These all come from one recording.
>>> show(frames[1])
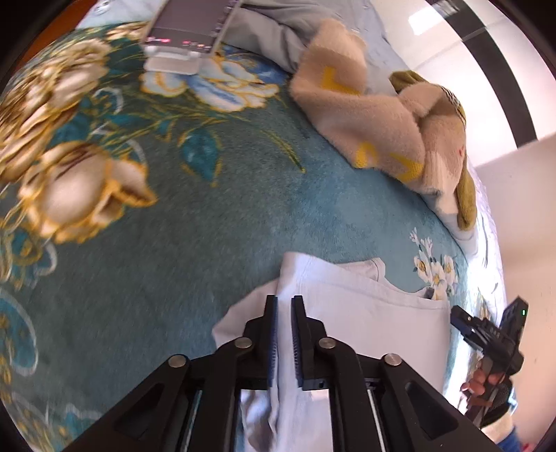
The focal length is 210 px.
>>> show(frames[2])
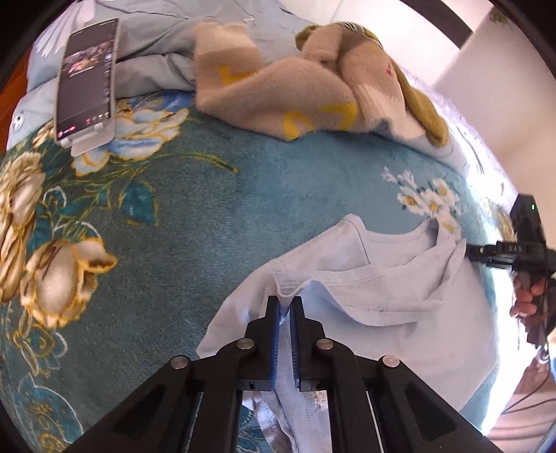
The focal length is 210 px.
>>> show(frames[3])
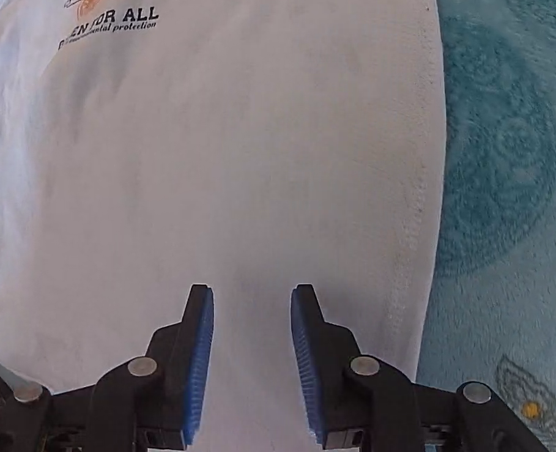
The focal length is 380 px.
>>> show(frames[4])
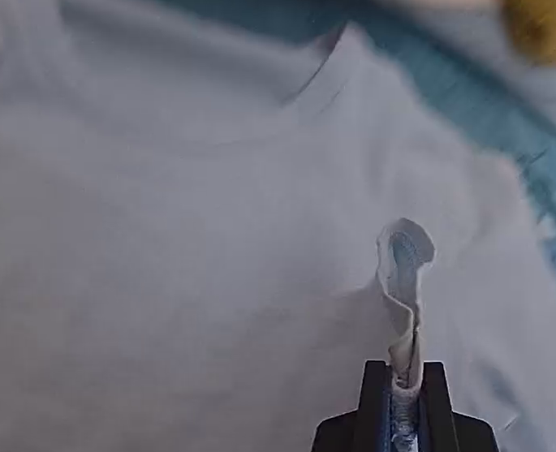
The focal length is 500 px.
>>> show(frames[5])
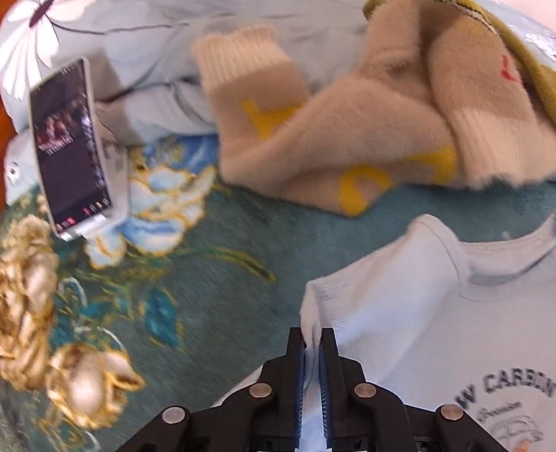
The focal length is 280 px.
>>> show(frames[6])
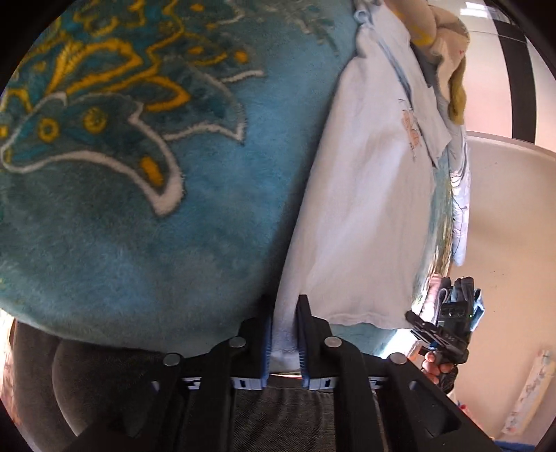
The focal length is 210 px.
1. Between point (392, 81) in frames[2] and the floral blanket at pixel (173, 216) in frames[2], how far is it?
~302 millimeters
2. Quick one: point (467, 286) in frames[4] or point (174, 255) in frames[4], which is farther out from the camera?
point (467, 286) in frames[4]
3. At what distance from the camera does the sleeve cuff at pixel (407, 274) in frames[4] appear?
~155 millimeters
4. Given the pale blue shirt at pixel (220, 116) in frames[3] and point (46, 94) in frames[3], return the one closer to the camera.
the pale blue shirt at pixel (220, 116) in frames[3]
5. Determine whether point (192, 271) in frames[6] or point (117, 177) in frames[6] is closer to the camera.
point (117, 177) in frames[6]
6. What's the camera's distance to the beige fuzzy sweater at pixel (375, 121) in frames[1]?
~187 millimeters
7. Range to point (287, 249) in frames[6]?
~138 millimeters
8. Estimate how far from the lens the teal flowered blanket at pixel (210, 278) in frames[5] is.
~213 millimeters
